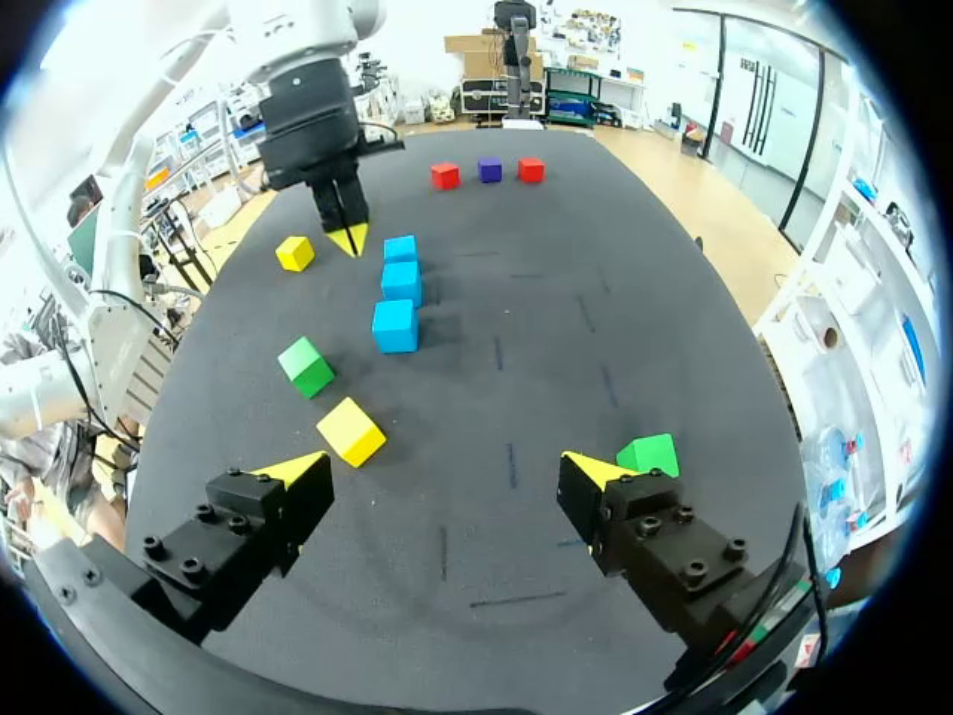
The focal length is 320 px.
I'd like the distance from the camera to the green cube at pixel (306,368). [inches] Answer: 8.4 in.
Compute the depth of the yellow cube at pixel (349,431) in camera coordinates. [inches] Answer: 7.2 in.
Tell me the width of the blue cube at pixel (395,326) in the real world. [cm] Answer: 3.4 cm.
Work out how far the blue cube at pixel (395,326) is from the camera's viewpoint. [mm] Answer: 229 mm.
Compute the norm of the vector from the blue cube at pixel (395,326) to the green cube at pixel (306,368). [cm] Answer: 7.4 cm.
